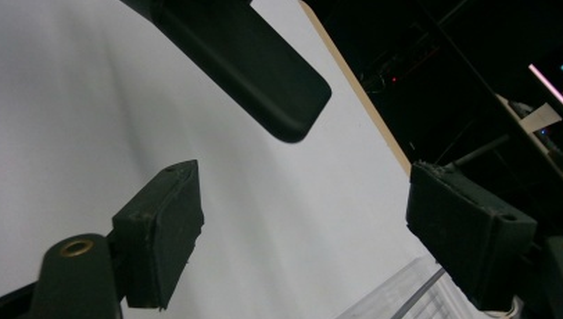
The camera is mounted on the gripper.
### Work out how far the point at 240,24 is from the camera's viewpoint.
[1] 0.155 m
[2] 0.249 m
1

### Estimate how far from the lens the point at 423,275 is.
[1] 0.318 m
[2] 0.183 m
1

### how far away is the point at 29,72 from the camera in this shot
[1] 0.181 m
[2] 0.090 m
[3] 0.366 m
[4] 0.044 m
1

